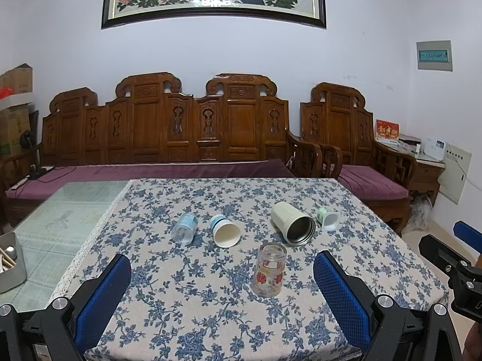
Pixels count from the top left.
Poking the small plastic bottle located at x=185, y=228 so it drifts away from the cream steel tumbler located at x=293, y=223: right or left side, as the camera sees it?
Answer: right
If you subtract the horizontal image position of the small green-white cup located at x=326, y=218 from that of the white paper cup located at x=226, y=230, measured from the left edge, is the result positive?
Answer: no
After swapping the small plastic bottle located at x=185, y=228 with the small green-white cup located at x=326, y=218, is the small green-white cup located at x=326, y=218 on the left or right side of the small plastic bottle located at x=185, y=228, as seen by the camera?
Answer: left
